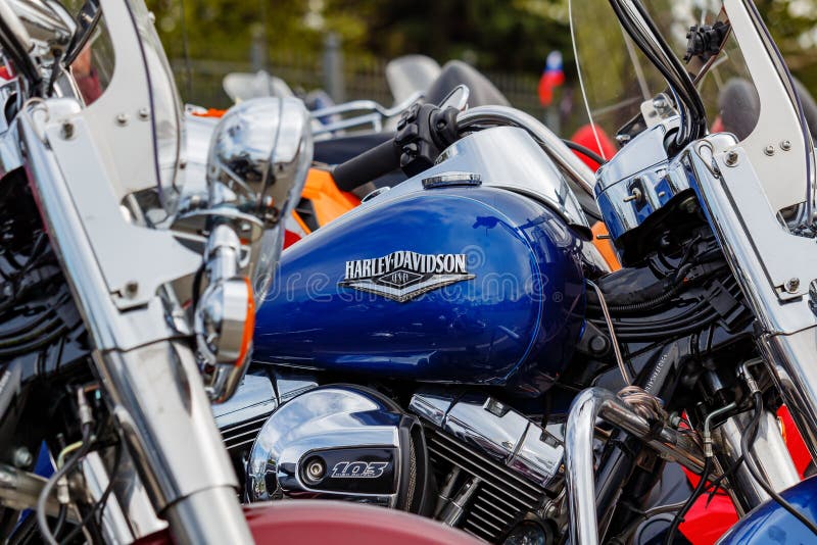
> What is the direct line distance between the chrome engine cover at [340, 450] and the blue fuel tank at [431, 291] in feet? Answer in a sentence.
The Euclidean distance from the chrome engine cover at [340, 450] to the blue fuel tank at [431, 291] measures 0.7 ft.
> Give me the depth of the chrome fork tube at [760, 454]. Give it in feet. Answer in a sentence.
Along the camera's viewing axis, the chrome fork tube at [760, 454] is 6.0 ft out.
> From where the camera stands, is the black handlebar grip or the blue fuel tank closer? Answer in a sentence.
From the camera's viewpoint, the closer of the black handlebar grip and the blue fuel tank is the blue fuel tank.
